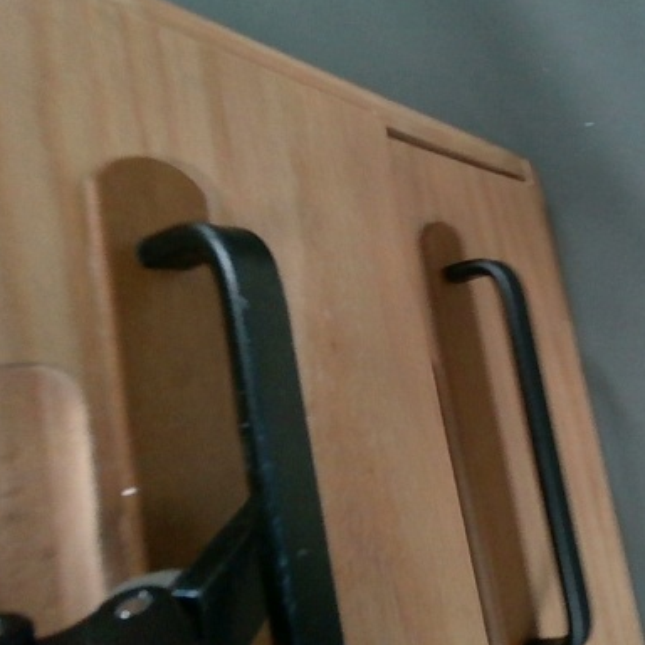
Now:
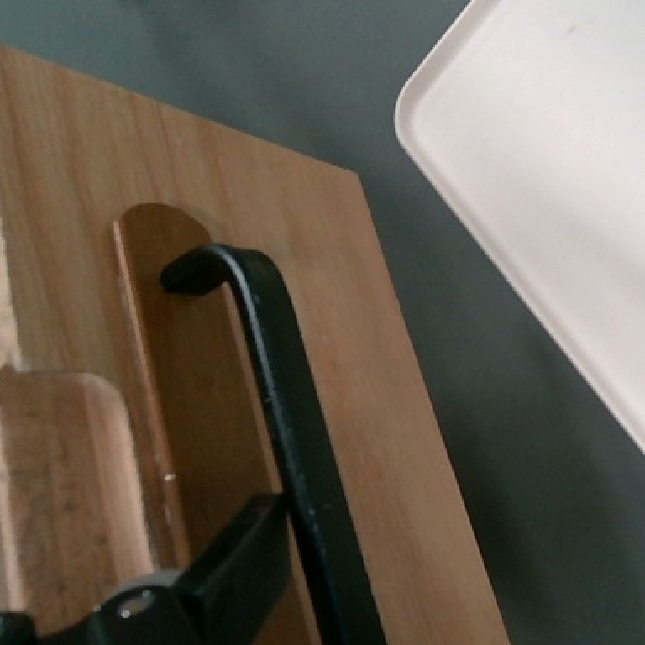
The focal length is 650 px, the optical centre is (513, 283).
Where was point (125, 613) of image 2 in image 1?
on the gripper
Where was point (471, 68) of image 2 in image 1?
out of view
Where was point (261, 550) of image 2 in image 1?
on the gripper
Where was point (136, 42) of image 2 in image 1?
out of view
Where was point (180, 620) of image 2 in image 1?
on the gripper
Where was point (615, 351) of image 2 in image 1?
out of view
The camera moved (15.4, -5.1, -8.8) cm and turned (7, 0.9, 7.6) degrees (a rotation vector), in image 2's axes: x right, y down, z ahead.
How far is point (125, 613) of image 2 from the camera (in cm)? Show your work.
Same point in image 1: it moves with the camera, so can't triangulate
Depth by eye ~ 9.6 cm
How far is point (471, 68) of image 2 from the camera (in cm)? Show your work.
Same point in image 1: out of view, so can't triangulate
Depth by eye ~ 44.2 cm
